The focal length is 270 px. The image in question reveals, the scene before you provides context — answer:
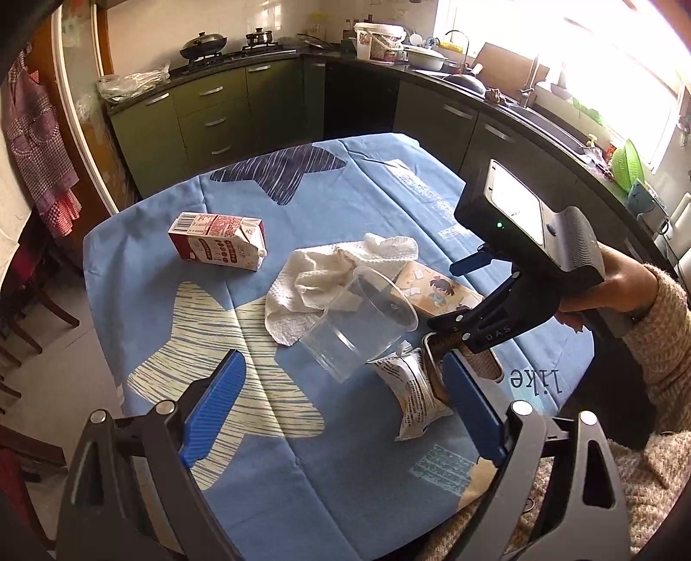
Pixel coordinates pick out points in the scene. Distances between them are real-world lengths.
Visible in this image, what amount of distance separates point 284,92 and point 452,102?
120.4 cm

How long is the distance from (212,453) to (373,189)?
40.7 centimetres

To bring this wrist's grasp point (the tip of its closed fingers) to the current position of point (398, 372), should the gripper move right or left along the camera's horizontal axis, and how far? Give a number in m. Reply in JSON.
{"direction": "right", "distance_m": 0.046}

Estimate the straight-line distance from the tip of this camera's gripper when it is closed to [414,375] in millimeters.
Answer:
100

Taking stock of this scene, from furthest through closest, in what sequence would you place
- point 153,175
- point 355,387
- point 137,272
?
point 153,175 > point 137,272 > point 355,387

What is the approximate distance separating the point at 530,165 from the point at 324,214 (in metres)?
0.74

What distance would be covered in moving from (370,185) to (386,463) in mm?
381

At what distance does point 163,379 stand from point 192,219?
0.606 feet

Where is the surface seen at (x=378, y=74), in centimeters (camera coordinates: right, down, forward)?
(16.3, -95.6, 94.0)

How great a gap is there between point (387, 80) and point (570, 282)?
1203mm

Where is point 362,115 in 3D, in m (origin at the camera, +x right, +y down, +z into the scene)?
(0.102, -0.872, 1.192)

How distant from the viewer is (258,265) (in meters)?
0.29

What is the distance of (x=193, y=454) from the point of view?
0.06 meters

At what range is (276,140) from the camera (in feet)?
5.60

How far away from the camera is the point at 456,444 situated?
19.8 cm

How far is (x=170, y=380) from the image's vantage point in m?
0.22

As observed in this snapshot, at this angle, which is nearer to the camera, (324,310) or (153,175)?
(324,310)

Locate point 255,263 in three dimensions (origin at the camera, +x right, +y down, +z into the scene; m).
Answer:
(-0.100, -0.022, 0.291)

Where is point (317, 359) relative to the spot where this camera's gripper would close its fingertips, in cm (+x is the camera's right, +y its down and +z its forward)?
(-2.4, 3.8, 11.3)

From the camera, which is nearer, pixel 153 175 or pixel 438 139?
pixel 438 139

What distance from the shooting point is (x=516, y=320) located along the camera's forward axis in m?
0.16

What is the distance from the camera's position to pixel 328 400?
0.730 feet

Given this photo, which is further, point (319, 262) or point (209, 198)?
point (209, 198)

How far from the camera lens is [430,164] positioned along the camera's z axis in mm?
456

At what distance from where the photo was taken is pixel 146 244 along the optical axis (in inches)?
12.34

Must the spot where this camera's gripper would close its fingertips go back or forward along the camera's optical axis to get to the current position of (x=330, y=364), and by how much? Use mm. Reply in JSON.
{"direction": "forward", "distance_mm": 111}

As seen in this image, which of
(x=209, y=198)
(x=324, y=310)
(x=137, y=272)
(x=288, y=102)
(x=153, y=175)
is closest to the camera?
(x=324, y=310)
